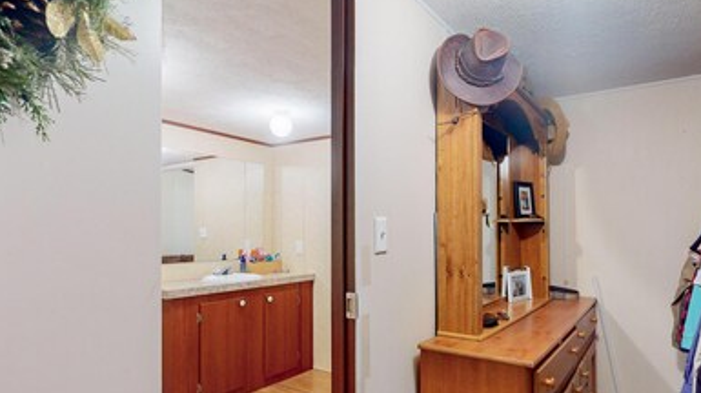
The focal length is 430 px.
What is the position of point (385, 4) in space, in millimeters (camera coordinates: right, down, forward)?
(131, -688, 1623)

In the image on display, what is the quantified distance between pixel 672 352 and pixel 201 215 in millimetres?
3655

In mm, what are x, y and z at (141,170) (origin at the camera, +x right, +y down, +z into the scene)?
(-383, -45, 828)

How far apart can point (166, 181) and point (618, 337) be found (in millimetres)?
3617

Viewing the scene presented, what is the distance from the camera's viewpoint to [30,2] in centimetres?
60

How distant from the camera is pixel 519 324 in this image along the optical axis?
1.98 meters

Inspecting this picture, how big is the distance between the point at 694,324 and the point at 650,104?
1653 mm

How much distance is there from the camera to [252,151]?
170 inches

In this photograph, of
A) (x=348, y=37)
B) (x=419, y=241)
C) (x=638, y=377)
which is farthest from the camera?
(x=638, y=377)

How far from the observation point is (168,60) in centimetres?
240

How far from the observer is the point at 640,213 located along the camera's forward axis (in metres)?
2.64

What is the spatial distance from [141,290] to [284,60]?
1846mm

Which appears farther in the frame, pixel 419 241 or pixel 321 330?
pixel 321 330

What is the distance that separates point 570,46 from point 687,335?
143cm

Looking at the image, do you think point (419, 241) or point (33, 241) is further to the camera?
point (419, 241)

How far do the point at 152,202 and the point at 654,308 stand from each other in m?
2.90

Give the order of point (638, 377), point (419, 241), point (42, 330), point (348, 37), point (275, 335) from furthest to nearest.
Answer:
point (275, 335)
point (638, 377)
point (419, 241)
point (348, 37)
point (42, 330)

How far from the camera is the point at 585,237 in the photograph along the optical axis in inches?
110

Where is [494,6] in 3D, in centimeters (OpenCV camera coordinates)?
(60, -78, 182)

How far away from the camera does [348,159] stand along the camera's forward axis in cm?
144

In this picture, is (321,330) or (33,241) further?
(321,330)

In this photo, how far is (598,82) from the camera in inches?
105

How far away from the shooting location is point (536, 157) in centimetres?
274
